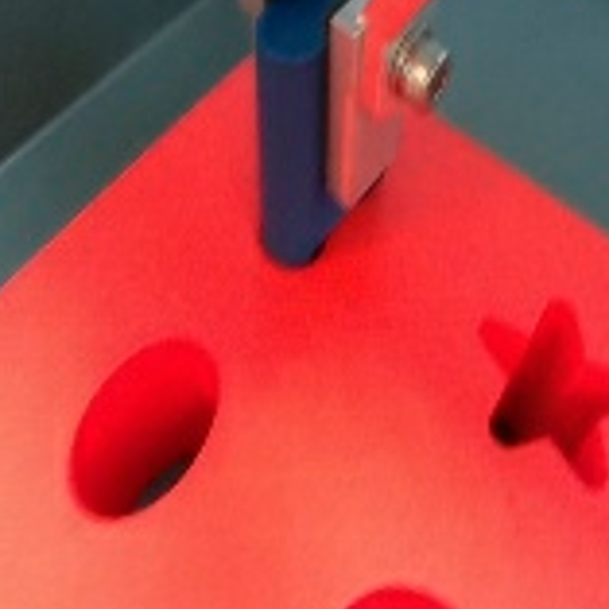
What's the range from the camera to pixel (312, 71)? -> 123 millimetres, roughly.
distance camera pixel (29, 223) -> Looks like 223 millimetres.
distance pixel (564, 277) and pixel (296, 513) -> Around 84 millimetres, point to point.
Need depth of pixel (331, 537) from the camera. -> Estimated at 126 millimetres.
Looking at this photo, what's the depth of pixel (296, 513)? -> It's roughly 128 millimetres from the lens.
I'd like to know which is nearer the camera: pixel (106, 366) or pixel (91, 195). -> Going with pixel (106, 366).
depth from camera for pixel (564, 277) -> 158 millimetres from the camera.
